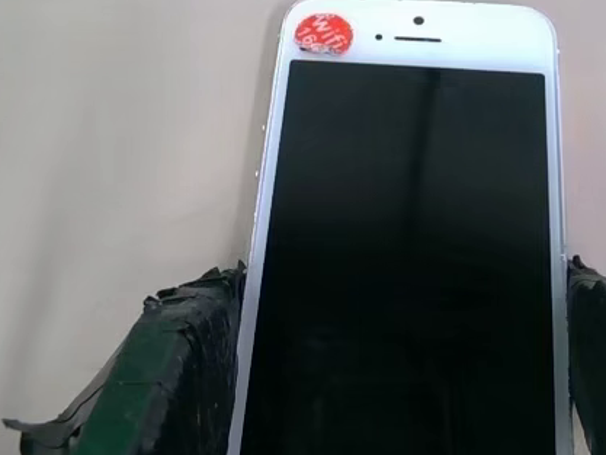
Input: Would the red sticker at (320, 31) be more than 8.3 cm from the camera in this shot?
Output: yep
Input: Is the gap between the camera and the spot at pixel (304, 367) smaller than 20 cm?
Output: yep
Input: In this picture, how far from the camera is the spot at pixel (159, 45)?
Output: roughly 13.0 cm
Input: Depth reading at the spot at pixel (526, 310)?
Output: roughly 9.2 cm
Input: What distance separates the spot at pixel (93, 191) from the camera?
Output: roughly 11.9 cm
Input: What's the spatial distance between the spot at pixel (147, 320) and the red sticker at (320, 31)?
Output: roughly 7.2 cm
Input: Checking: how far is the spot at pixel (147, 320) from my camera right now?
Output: roughly 7.5 cm
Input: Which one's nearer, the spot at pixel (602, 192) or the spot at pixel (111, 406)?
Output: the spot at pixel (111, 406)
